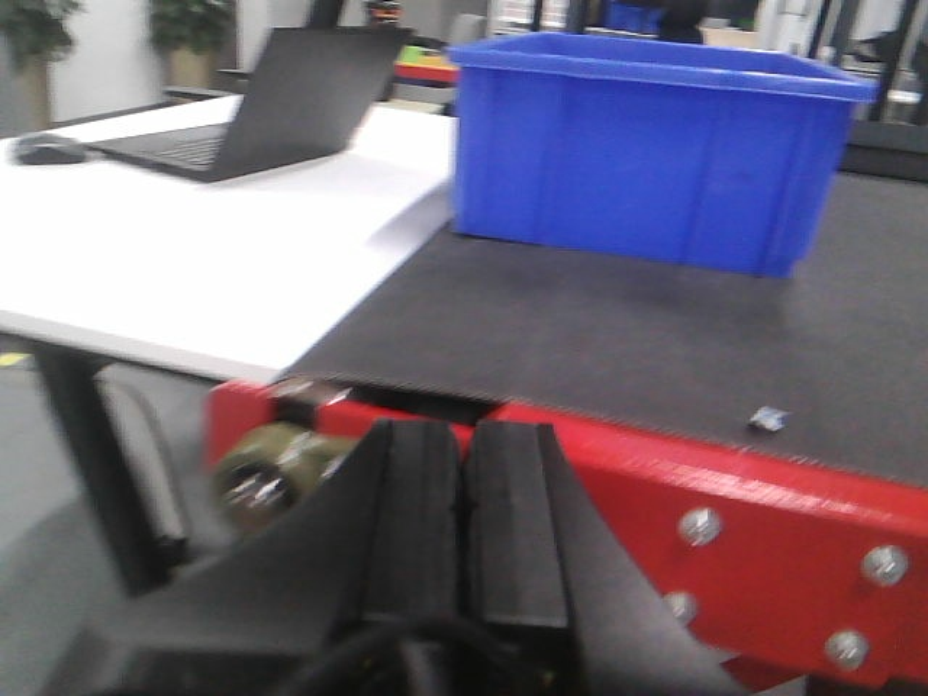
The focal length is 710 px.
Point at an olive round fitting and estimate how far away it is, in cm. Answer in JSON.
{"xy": [268, 470], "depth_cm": 35.6}
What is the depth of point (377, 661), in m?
0.07
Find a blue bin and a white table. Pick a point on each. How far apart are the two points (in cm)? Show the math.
Blue bin: pixel (653, 144), depth ≈ 61.8 cm
White table: pixel (174, 260), depth ≈ 63.8 cm
Offset in the image plane ≈ 43.1 cm
Depth offset = 63.8 - 61.8 = 2.0 cm
Distance = sqrt(offset in the image plane^2 + depth offset^2) = sqrt(43.1^2 + 2.0^2) = 43.1 cm
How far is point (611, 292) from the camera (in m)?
0.59
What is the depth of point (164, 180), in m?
0.85
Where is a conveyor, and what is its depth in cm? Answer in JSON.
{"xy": [625, 341], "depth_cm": 50.9}
